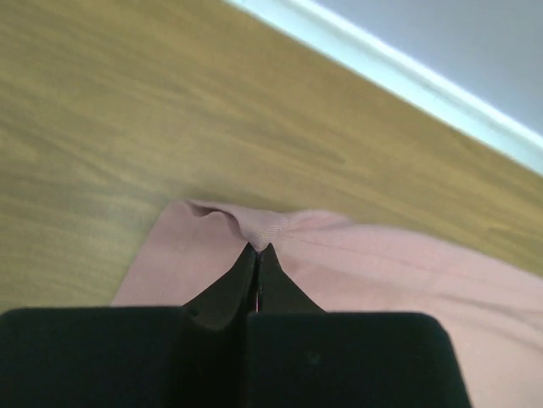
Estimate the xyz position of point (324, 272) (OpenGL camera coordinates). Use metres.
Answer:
(0.037, -0.047, -0.242)

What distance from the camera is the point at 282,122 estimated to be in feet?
0.791

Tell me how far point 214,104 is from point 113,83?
6.6cm

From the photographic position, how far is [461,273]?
0.891ft

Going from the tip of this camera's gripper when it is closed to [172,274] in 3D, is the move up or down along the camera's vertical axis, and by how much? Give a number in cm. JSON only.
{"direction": "down", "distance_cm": 2.4}

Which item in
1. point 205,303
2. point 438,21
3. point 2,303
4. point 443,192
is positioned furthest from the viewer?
point 443,192

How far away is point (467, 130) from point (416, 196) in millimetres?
81

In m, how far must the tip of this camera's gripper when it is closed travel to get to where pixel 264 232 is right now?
0.078

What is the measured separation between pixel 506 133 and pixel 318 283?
22.3cm

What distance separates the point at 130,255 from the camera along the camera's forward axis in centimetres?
20.9

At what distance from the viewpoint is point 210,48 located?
0.232 meters

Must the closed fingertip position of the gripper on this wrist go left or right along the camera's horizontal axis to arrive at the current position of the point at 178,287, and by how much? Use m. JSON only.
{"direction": "left", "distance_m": 0.055}

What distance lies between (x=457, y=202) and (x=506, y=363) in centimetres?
14.3

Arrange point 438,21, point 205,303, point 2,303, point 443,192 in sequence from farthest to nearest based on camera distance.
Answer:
point 443,192
point 438,21
point 2,303
point 205,303

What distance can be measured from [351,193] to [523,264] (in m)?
0.178

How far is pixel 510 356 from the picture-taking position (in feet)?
0.918

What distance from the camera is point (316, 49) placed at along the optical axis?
0.253 metres

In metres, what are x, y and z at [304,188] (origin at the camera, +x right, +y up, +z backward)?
(0.022, 0.014, -0.242)

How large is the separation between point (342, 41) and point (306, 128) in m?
0.079

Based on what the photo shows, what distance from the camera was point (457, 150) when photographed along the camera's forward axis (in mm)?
281

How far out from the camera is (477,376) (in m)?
0.270

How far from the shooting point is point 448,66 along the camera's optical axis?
27.3cm

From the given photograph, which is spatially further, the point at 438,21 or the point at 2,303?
the point at 438,21

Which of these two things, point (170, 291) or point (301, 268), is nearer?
point (170, 291)

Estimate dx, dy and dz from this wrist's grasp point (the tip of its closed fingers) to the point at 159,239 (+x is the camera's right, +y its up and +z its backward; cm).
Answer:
(-6.7, -0.1, -6.5)

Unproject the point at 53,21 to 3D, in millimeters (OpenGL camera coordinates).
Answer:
(-139, 117, -207)

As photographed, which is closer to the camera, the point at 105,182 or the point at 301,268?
the point at 105,182
